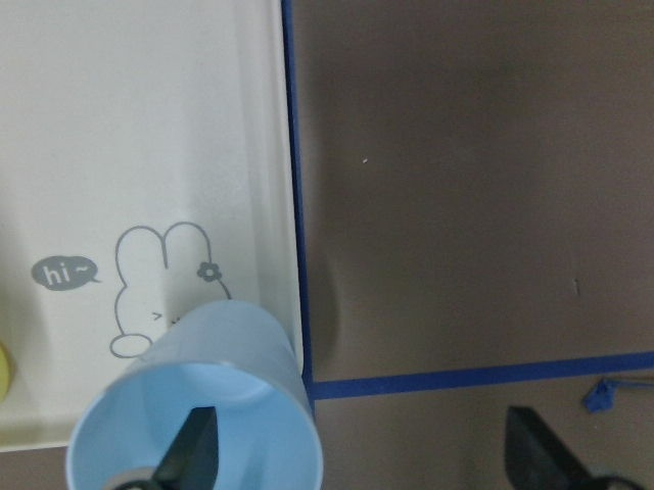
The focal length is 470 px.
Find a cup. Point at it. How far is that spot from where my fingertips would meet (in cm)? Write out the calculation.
Where the fingertips would meet: at (366, 416), depth ≈ 16.0 cm
Cup: at (226, 357), depth ≈ 15.6 cm
Ahead = object depth − fingertip depth = 15.6 − 16.0 = -0.4 cm
Right of the fingertips ≈ -4.6 cm
Down from the fingertips ≈ -2.1 cm
Straight-line distance = √(ahead² + right² + down²) = √((-0.4)² + (-4.6)² + (-2.1)²) = 5.1 cm
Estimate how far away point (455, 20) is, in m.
0.203
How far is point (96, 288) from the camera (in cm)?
21.5
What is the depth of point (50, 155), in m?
0.200
